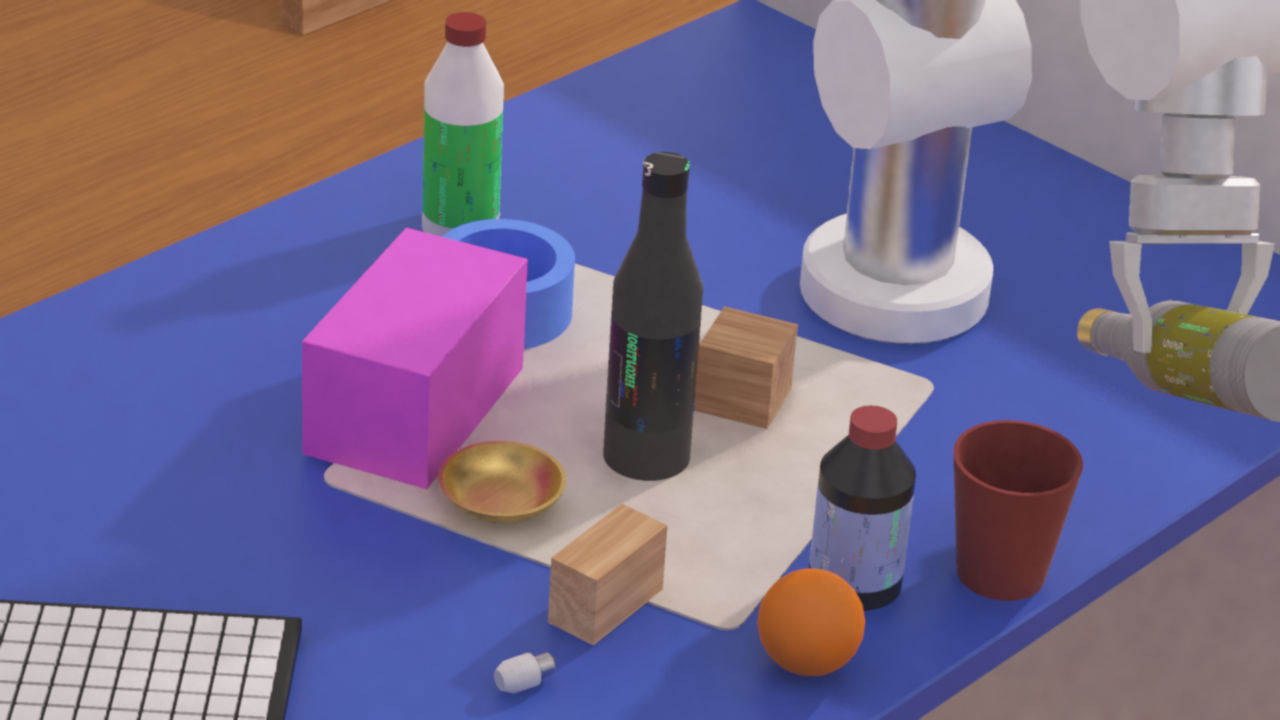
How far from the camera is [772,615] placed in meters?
1.90

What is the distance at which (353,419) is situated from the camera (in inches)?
80.99

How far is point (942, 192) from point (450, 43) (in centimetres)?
37.5

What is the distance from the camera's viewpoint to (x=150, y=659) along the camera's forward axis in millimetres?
1880

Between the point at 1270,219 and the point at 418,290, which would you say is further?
the point at 1270,219

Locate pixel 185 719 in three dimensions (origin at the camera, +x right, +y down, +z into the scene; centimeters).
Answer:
(-27.1, 21.4, 183.5)

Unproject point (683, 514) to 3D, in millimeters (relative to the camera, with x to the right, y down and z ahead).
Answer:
(29, 103, 2058)

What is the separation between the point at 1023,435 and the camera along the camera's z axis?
2.01 m

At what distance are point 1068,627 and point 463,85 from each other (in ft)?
2.64

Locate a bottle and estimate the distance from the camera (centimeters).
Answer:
[865, 508], 193.9 centimeters

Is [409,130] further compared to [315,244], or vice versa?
[409,130]

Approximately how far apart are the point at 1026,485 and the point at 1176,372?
0.471ft

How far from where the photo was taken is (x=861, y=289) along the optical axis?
7.357 ft

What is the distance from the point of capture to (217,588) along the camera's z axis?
196.8 centimetres

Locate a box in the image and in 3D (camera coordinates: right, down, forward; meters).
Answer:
[413,357], at (-0.149, -0.002, 2.030)

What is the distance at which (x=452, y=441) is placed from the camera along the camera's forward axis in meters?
2.09

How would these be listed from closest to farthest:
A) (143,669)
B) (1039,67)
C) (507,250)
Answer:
(143,669)
(507,250)
(1039,67)

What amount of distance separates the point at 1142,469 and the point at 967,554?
20.2 centimetres

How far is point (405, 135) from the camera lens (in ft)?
13.18
